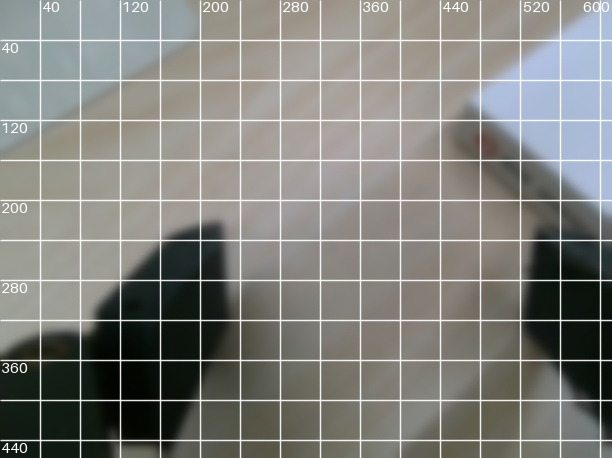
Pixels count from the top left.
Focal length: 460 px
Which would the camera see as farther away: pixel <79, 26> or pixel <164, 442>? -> Pixel <79, 26>.
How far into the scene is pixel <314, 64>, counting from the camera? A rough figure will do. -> 14 centimeters.
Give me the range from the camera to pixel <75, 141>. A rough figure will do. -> 13 centimeters.
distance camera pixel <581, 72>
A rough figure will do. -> 11 centimeters.
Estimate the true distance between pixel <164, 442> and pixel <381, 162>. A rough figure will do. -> 8 centimeters.
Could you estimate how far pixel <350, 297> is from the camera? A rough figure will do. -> 11 centimeters.
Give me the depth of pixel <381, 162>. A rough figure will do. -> 12 centimeters.
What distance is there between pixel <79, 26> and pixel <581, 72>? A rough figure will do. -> 15 centimeters.
